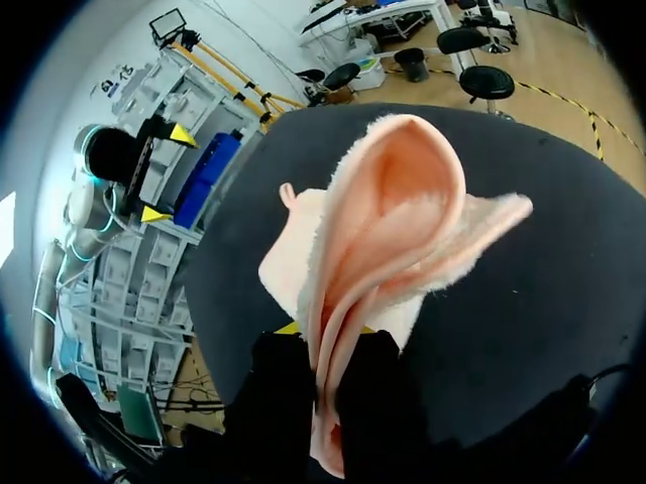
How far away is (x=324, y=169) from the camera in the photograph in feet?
1.185

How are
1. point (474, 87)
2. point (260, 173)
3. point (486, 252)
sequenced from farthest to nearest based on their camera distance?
point (474, 87) > point (260, 173) > point (486, 252)

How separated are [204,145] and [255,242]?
1914 millimetres

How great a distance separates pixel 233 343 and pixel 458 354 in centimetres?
37.2

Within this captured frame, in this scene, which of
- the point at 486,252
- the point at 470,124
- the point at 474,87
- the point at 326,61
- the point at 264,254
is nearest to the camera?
the point at 486,252

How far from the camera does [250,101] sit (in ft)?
5.033

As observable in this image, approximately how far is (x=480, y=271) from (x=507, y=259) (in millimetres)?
32

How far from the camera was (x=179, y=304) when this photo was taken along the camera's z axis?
175.5 centimetres

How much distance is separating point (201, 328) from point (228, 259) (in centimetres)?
20.7

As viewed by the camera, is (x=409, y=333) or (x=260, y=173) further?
(x=260, y=173)

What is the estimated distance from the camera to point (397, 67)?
58.06 inches

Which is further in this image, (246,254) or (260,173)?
(260,173)

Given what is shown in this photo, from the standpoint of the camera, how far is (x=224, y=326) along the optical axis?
1.250 ft

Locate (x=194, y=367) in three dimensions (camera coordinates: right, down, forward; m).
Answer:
(-1.518, 1.458, 1.730)

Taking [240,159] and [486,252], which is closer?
[486,252]

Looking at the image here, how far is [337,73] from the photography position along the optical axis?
1.181 meters

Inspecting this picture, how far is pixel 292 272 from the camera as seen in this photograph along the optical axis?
0.855 feet

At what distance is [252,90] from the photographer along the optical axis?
1615 millimetres

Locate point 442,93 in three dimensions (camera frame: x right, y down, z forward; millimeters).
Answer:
(840, -1072, 1116)

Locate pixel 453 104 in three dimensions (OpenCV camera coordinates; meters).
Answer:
(0.853, -0.916, 1.039)

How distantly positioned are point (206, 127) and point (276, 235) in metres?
1.969

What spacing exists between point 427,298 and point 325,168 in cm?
26.9

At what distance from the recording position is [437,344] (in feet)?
0.558
